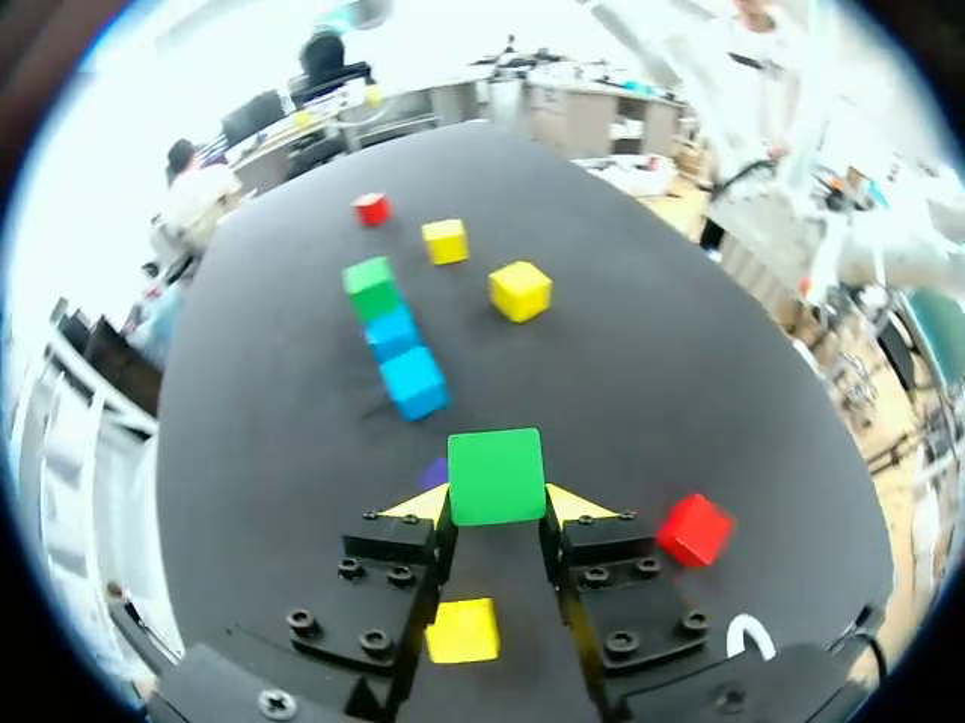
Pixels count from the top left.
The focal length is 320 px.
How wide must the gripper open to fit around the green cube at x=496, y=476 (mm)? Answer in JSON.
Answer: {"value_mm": 31}
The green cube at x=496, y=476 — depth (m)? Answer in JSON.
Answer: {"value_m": 0.10}
